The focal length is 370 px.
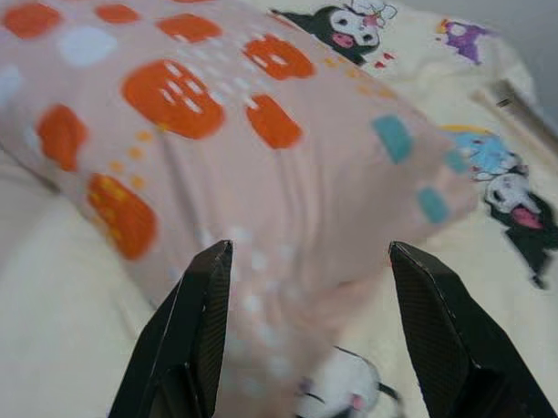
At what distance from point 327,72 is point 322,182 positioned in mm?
140

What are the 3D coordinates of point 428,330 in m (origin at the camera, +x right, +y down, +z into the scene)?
(0.035, 0.029, 0.086)

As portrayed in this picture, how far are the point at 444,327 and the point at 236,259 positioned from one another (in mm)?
184

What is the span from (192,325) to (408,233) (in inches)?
13.72

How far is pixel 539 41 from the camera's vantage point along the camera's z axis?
85.7cm

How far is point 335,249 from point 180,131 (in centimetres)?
15.3

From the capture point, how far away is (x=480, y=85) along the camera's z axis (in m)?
0.679

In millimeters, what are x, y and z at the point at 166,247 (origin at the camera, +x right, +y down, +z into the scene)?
(-80, 27, 263)

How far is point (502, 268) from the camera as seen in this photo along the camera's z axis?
1.411ft

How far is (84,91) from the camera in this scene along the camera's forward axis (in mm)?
301

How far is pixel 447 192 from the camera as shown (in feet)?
1.379

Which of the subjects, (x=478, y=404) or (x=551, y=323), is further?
(x=551, y=323)

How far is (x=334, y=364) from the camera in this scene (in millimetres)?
322

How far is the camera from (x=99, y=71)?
310 millimetres

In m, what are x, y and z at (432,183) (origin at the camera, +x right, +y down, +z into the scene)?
(0.174, -0.029, 0.412)

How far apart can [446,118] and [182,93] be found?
47.9cm

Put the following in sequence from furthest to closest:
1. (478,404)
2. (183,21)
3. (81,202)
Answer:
1. (183,21)
2. (81,202)
3. (478,404)

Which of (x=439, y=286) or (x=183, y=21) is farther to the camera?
(x=183, y=21)

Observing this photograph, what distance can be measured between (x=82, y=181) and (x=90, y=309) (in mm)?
106

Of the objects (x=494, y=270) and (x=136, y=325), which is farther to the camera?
(x=494, y=270)

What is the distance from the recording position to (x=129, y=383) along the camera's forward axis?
0.065 m

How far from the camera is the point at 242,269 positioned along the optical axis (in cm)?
25.0

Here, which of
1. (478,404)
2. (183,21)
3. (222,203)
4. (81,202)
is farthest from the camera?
(183,21)
